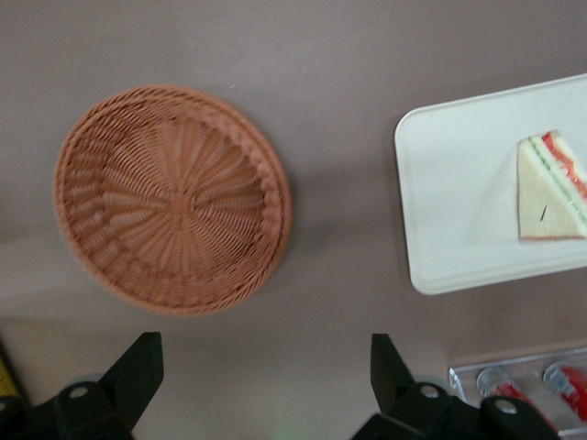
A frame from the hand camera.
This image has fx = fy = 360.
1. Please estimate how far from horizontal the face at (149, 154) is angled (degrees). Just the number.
3
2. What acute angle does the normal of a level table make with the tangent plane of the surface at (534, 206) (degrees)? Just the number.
23
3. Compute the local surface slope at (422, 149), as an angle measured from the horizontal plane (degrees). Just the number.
1
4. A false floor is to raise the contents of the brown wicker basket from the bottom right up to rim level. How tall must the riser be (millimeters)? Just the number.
49
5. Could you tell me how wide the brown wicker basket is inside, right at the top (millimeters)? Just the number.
274
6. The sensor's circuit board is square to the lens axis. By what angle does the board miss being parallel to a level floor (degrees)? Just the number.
17
